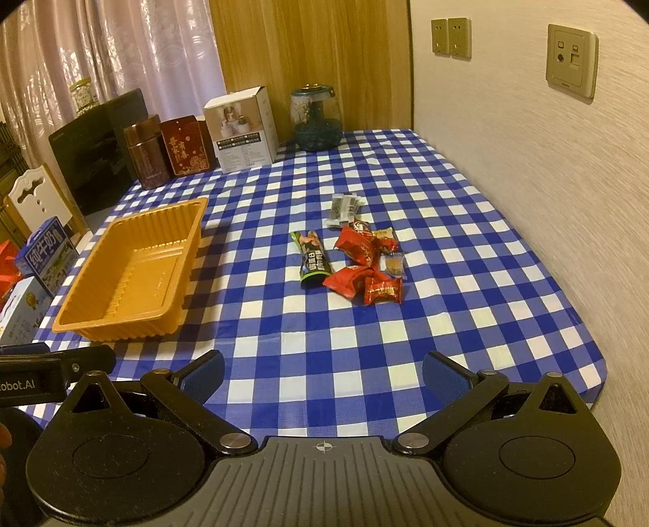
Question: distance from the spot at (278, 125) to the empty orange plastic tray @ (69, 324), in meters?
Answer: 0.706

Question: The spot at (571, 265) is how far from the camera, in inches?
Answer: 11.8

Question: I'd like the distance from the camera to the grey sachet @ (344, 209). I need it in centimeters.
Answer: 46.9

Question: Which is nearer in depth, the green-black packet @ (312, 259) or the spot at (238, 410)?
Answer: spot at (238, 410)

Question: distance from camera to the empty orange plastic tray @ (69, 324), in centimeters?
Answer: 29.6

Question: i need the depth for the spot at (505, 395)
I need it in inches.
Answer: 2.9

